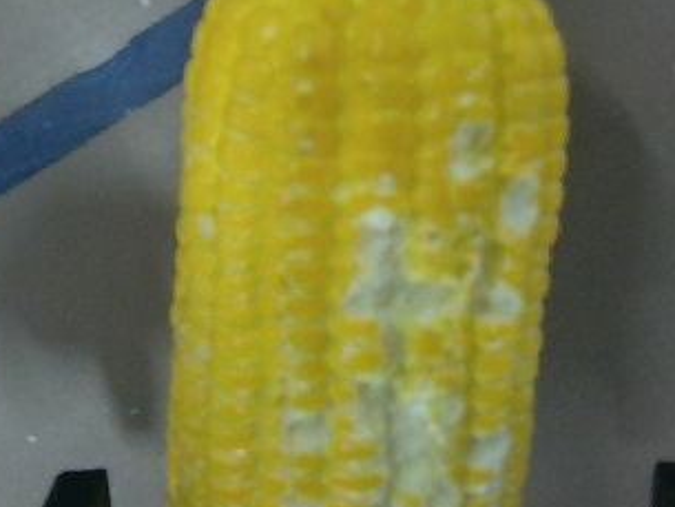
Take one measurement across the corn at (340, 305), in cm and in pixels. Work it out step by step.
Actual size ≈ 4.8 cm
Edges: (176, 295), (540, 318)
Size in pixels = sqrt((540 - 176)^2 + (318 - 295)^2) = 365 px
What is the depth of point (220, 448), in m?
0.131
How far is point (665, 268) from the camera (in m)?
0.171
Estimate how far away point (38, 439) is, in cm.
17.4
